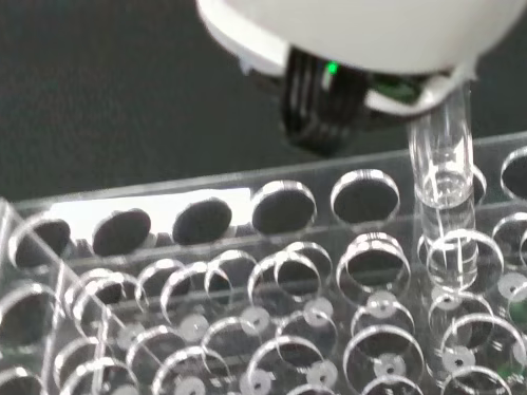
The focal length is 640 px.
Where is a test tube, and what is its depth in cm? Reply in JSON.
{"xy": [439, 137], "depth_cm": 16.5}
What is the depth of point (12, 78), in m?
0.340
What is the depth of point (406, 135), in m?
0.281
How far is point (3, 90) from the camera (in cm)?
33.6
